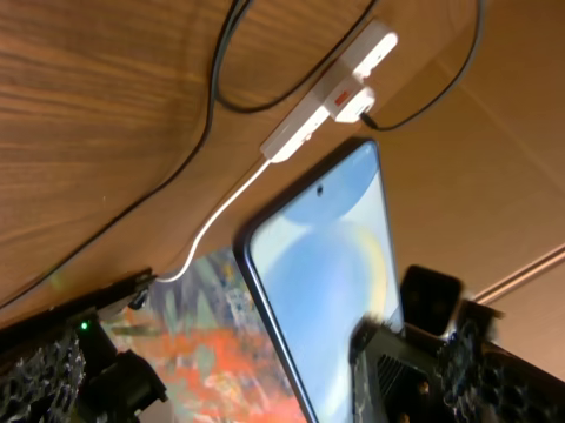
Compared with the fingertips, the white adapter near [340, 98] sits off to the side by 8 centimeters right.
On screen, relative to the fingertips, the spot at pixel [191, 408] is lower.
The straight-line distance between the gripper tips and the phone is 5 centimeters.
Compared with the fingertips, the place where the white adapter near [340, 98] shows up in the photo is higher.
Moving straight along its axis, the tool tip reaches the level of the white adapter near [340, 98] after 37 centimeters.
